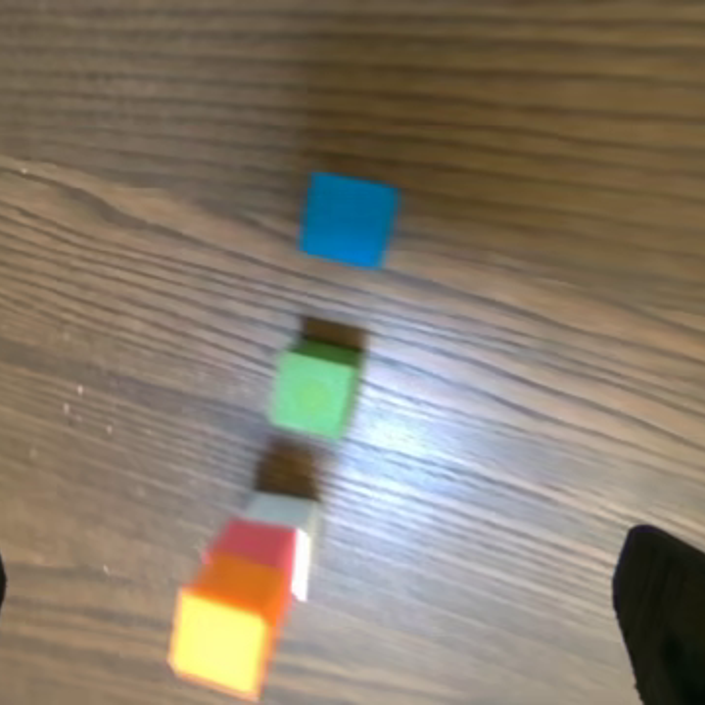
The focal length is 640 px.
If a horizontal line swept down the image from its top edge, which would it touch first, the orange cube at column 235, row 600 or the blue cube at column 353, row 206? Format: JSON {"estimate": "the blue cube"}
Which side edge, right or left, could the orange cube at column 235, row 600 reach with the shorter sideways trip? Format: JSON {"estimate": "left"}
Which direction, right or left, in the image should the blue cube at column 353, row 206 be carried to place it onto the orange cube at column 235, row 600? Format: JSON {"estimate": "left"}
